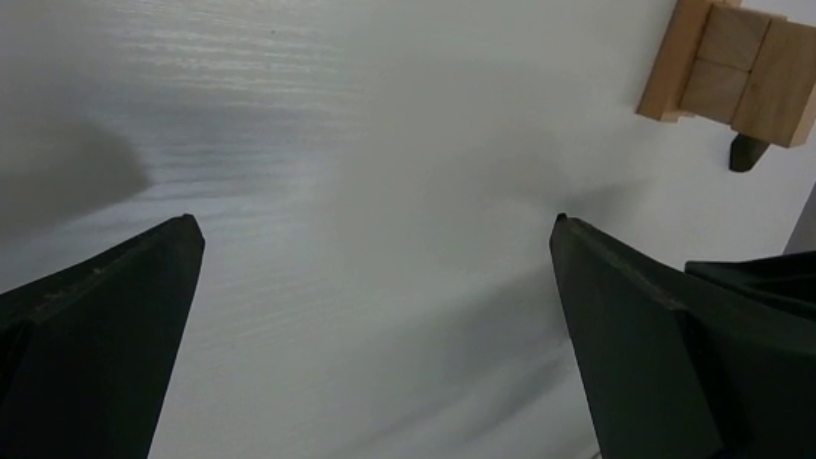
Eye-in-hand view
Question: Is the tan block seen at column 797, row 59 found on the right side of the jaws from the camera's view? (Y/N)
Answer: Y

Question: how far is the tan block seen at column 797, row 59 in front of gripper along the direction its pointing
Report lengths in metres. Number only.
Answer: 0.139

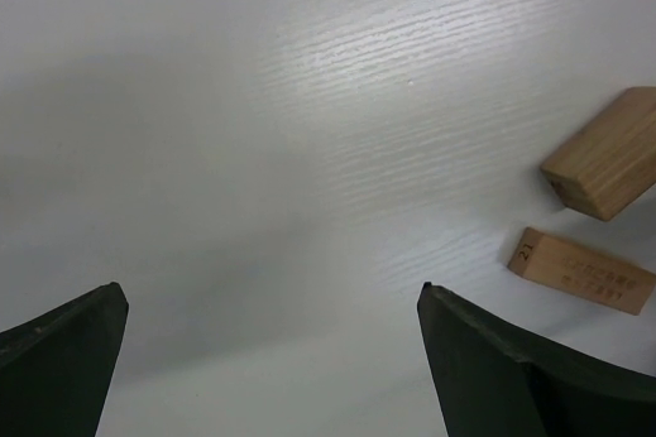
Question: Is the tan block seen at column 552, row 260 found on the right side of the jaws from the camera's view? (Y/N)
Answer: Y

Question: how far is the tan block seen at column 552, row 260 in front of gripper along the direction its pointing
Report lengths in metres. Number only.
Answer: 0.066

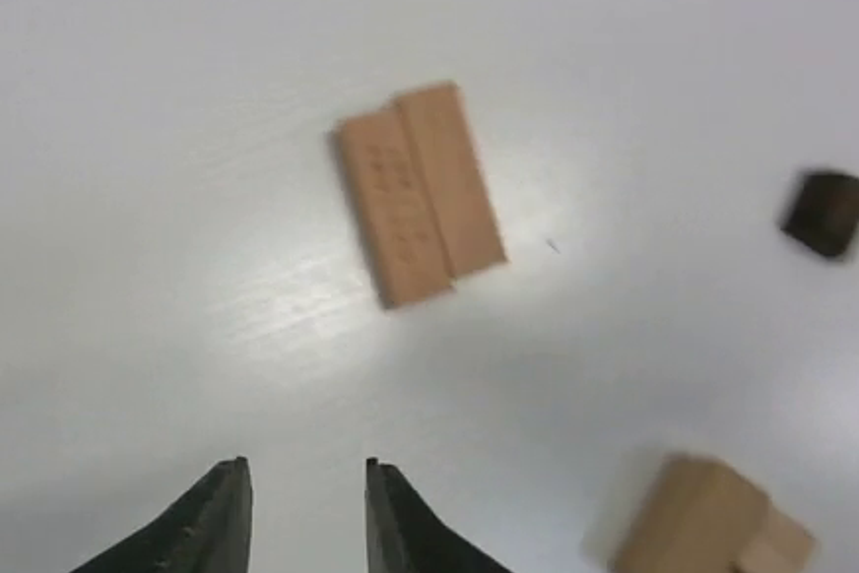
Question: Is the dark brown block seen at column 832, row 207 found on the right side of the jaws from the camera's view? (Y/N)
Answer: Y

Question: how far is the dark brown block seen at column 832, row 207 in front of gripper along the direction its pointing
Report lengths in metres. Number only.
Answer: 0.188

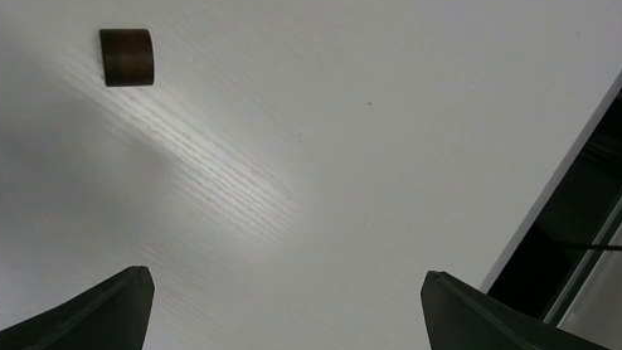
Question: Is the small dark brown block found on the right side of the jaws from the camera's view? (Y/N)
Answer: N

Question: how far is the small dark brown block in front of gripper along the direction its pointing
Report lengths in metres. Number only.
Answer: 0.186

